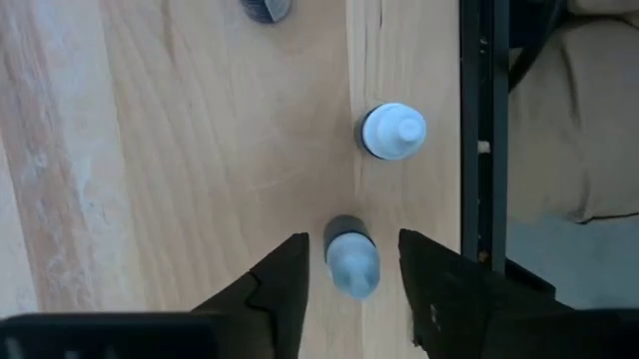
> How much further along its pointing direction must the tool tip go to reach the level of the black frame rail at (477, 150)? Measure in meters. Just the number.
0.036
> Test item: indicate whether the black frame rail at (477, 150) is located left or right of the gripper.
right
